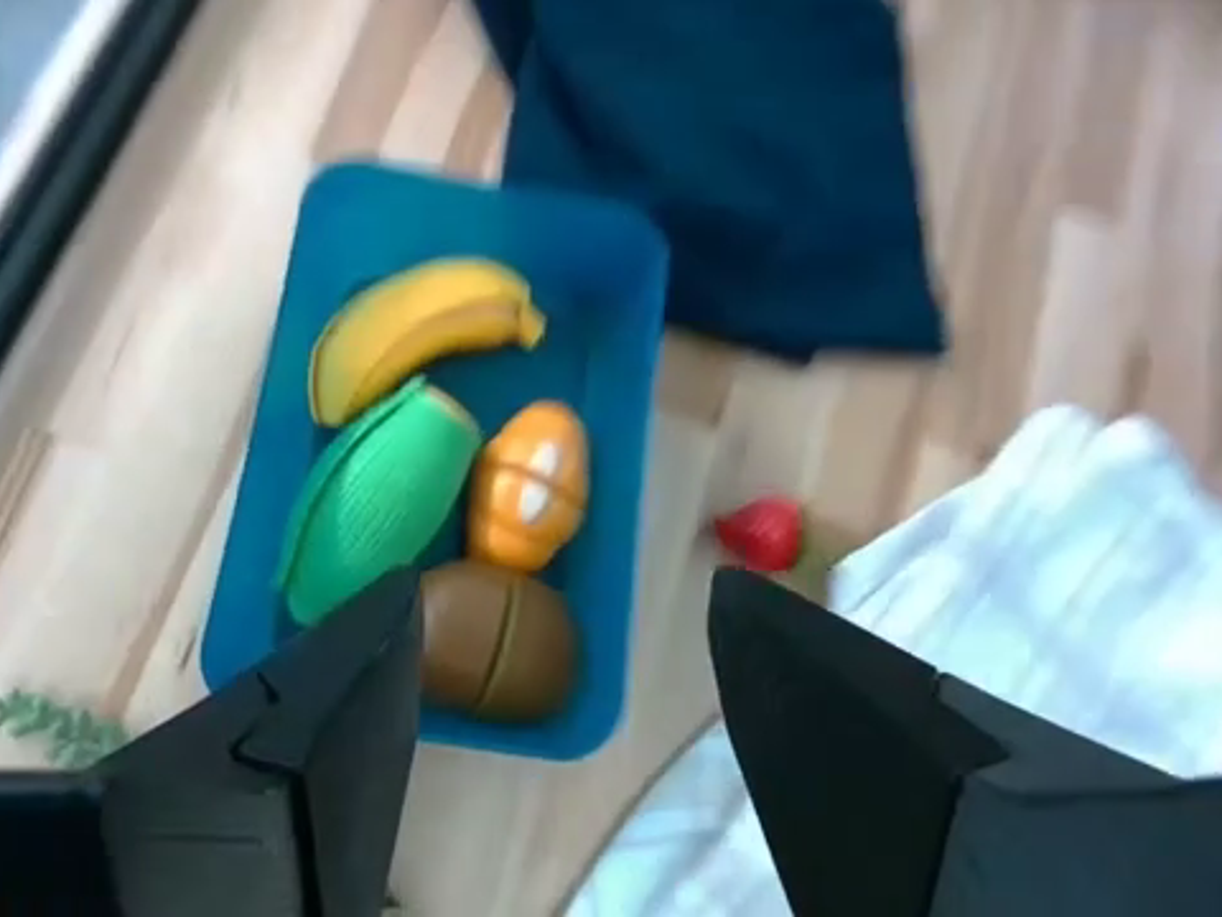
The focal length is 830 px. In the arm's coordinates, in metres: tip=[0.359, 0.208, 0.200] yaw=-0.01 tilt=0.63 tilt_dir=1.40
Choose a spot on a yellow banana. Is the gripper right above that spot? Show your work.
Yellow banana: at (421, 327)
Spot straight below the gripper: (482, 662)
Error right in the image ≈ -0.022 m
Error up in the image ≈ 0.123 m
Image right, in the arm's axes = (cos(yaw), sin(yaw)) = (cos(-0.01), sin(-0.01)) = (1.000, -0.010)
Image up, in the arm's axes = (-sin(yaw), cos(yaw)) = (0.010, 1.000)
Move = error right · image right + error up · image up = -0.022 · (1.000, -0.010) + 0.123 · (0.010, 1.000) = (-0.021, 0.123) m
New position = tip + move = (0.359, 0.208) + (-0.021, 0.123) = (0.338, 0.331) m
Distance to move = √((-0.021)² + 0.123²) = 0.125 m
Lined up (within 0.02 m)? 0.125 ≥ 0.02, so no
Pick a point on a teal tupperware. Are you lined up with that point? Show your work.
Teal tupperware: at (523, 309)
Spot straight below the gripper: (482, 662)
Error right in the image ≈ 0.018 m
Error up in the image ≈ 0.139 m
Image right, in the arm's axes = (cos(yaw), sin(yaw)) = (cos(-0.01), sin(-0.01)) = (1.000, -0.010)
Image up, in the arm's axes = (-sin(yaw), cos(yaw)) = (0.010, 1.000)
Move = error right · image right + error up · image up = 0.018 · (1.000, -0.010) + 0.139 · (0.010, 1.000) = (0.019, 0.139) m
New position = tip + move = (0.359, 0.208) + (0.019, 0.139) = (0.378, 0.347) m
Distance to move = √(0.019² + 0.139²) = 0.140 m
Lined up (within 0.02 m)? 0.140 ≥ 0.02, so no
